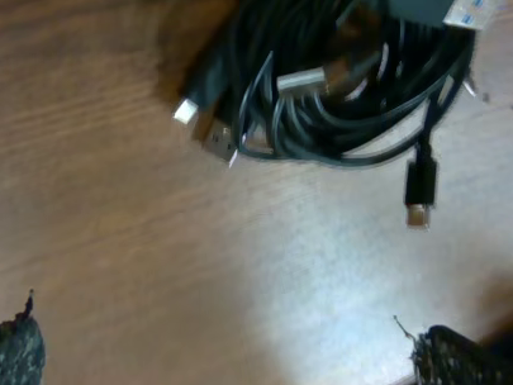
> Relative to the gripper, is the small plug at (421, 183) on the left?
no
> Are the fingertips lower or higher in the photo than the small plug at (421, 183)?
lower
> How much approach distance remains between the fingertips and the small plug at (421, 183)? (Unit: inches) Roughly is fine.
2
